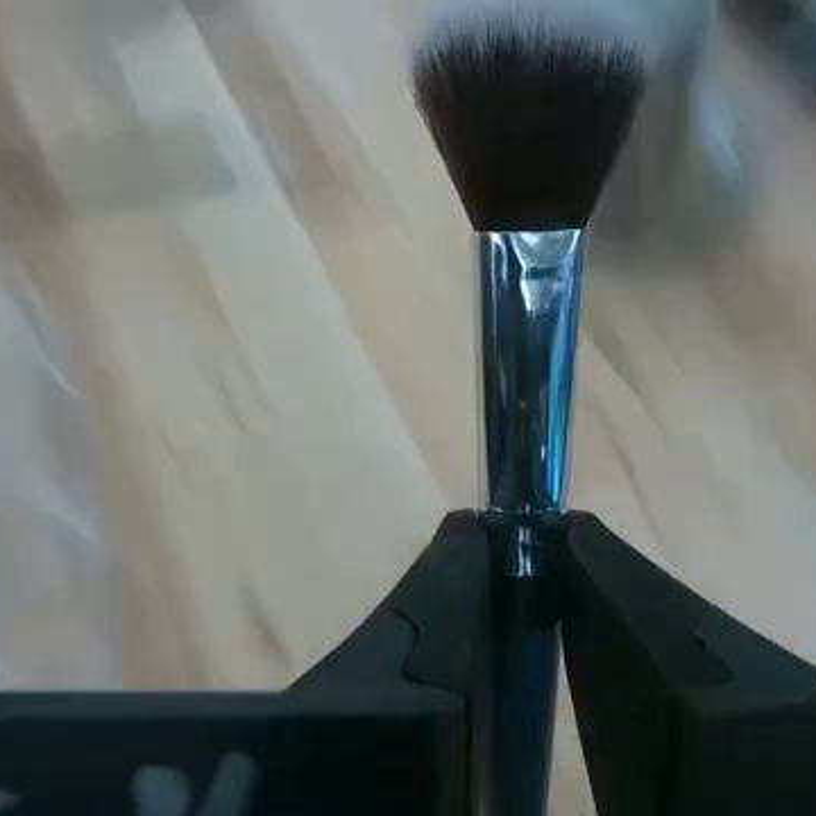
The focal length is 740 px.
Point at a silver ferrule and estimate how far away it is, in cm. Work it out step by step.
Pixel: (531, 261)
Edge pixels: (531, 232), (531, 517)
Size in pixels = 517 - 232 = 285 px
Real size ≈ 3.6 cm
Depth = focal length * real size / size in pixels = 740 * 3.6 / 285 = 9.3 cm
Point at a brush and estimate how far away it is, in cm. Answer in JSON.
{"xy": [531, 69], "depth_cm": 8.1}
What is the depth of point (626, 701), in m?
0.071
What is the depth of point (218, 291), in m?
0.326
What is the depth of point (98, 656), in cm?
25.5
